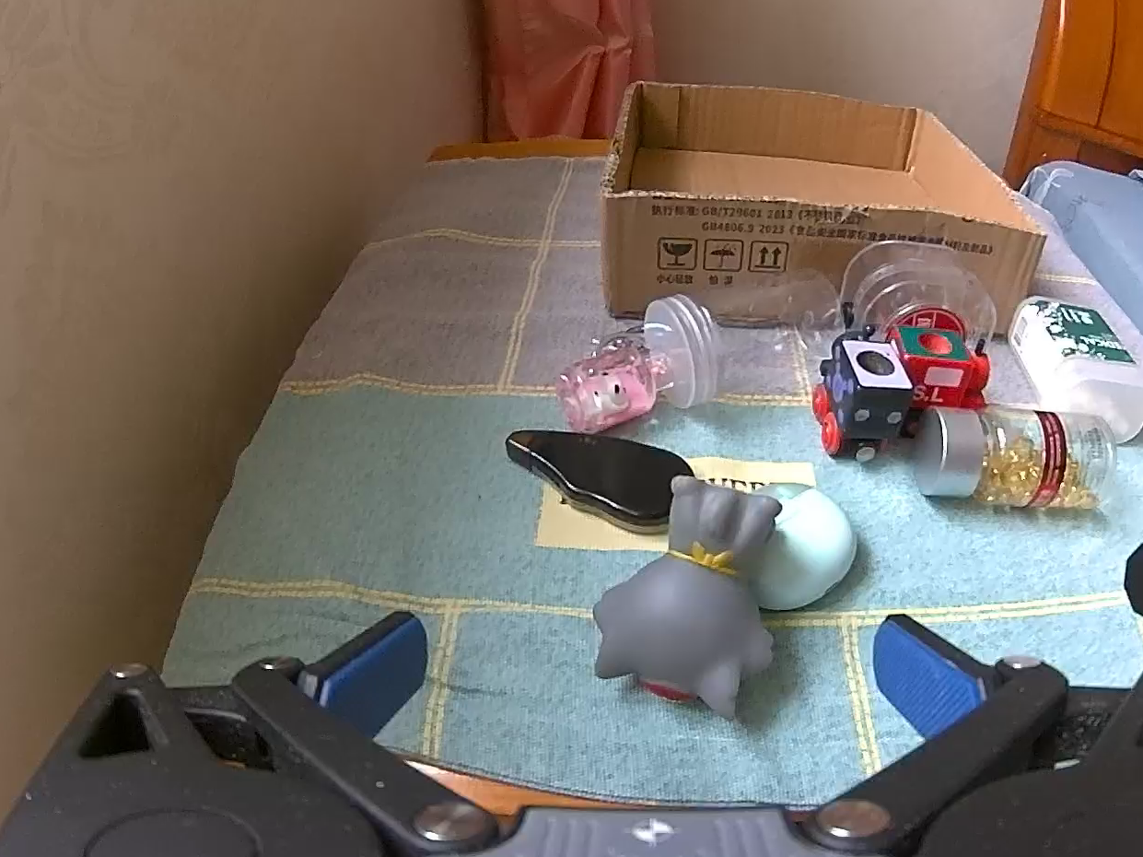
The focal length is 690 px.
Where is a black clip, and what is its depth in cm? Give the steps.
Position in the image: (596, 475)
Endpoints: (576, 510), (608, 435)
Apparent span = sqrt((608 - 576)**2 + (510 - 435)**2) = 82 px
Physical span ~ 3.6 cm
Depth = focal length * physical span / apparent span = 690 * 3.6 / 82 = 30.3 cm
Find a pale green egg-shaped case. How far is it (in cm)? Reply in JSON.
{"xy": [803, 548], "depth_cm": 24.5}
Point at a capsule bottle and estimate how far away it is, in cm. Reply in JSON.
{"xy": [1020, 456], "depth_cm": 26.1}
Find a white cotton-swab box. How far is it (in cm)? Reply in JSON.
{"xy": [1079, 364], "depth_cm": 30.0}
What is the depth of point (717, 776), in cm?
20.5
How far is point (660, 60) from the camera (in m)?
1.06
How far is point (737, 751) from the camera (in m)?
0.21
